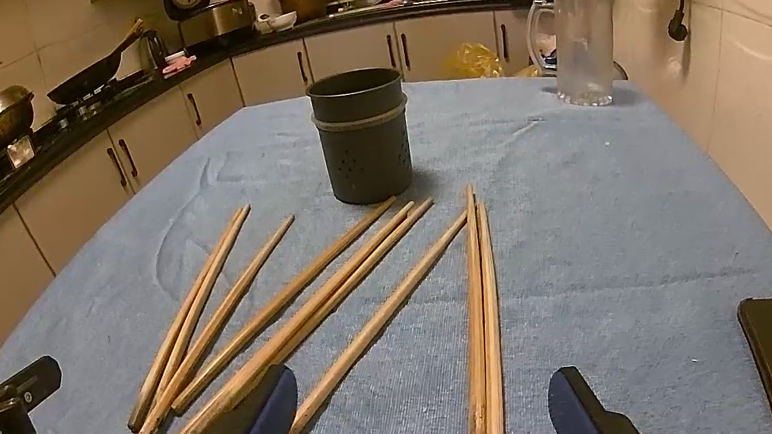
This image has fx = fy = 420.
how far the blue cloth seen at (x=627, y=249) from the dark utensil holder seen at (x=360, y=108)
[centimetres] About 21.9 cm.
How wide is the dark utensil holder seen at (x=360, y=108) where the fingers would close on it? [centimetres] About 7.0 cm.
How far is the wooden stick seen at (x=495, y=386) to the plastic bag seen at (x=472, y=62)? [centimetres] About 76.4 cm.
